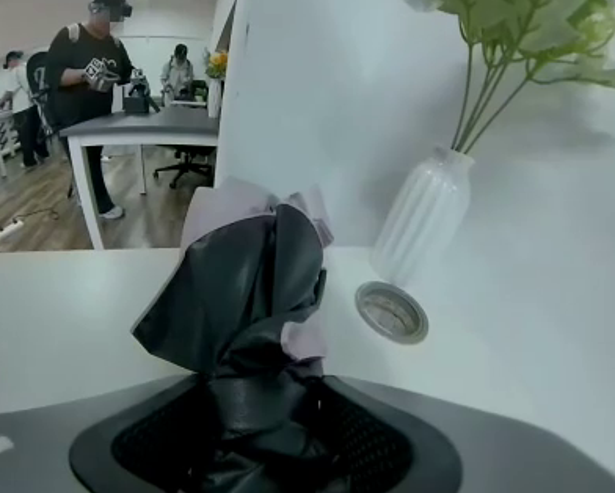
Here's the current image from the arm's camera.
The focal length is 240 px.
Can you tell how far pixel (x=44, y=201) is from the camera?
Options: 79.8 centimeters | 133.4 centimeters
133.4 centimeters
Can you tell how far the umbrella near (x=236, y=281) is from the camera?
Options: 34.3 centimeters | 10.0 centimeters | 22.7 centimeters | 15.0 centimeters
10.0 centimeters
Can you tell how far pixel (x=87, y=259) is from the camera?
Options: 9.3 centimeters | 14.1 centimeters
14.1 centimeters
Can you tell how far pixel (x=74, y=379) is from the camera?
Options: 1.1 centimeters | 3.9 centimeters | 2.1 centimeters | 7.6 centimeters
7.6 centimeters
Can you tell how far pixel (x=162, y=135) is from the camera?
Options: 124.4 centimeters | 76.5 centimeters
76.5 centimeters
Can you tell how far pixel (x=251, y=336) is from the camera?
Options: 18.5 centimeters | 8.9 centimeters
8.9 centimeters
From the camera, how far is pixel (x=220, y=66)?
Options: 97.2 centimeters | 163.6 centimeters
97.2 centimeters
